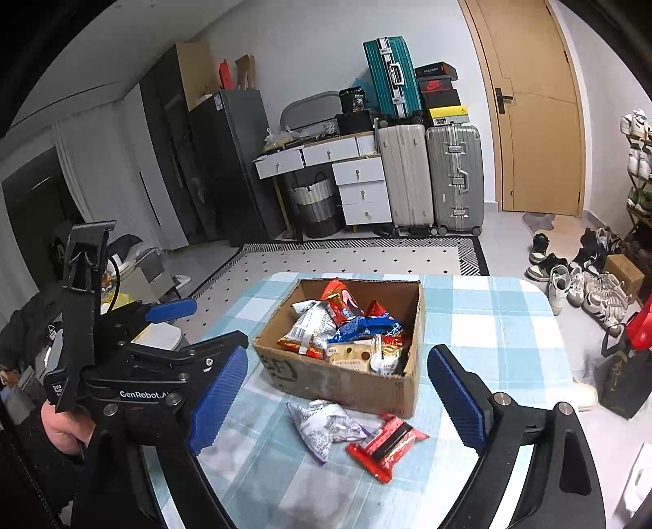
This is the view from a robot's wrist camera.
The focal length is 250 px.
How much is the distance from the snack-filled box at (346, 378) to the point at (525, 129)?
2502 millimeters
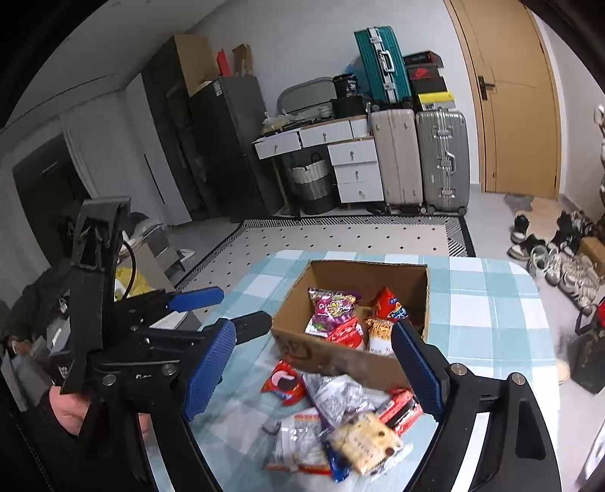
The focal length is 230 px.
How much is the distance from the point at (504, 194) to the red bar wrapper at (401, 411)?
2530 millimeters
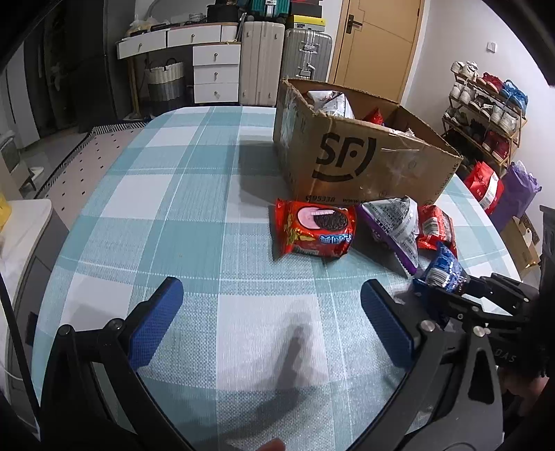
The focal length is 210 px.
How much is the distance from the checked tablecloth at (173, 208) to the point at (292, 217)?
151 millimeters
